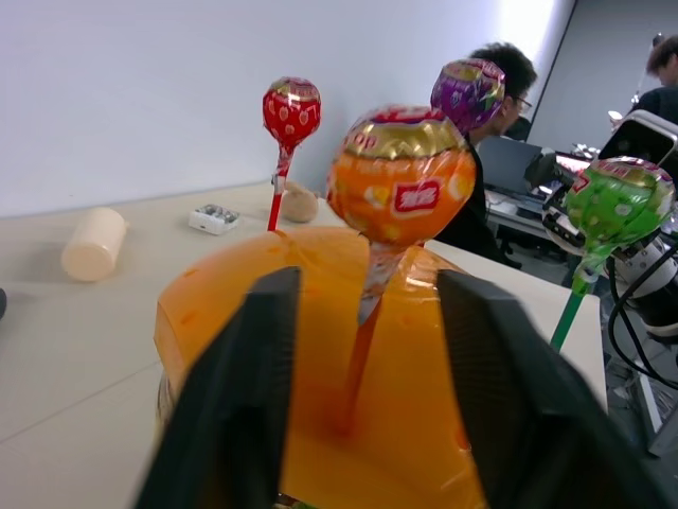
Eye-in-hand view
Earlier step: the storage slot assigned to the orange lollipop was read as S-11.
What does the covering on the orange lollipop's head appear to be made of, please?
Shiny plastic film
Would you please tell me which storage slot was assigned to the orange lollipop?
Slot S-11
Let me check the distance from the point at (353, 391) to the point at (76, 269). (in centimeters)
Just about 47.0 cm.
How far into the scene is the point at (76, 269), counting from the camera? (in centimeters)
Its depth is about 45.9 cm.
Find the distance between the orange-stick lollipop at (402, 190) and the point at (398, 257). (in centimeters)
Looks like 1.9 cm.
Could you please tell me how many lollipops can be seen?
There are four lollipops in view.
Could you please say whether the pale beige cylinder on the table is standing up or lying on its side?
Lying on its side
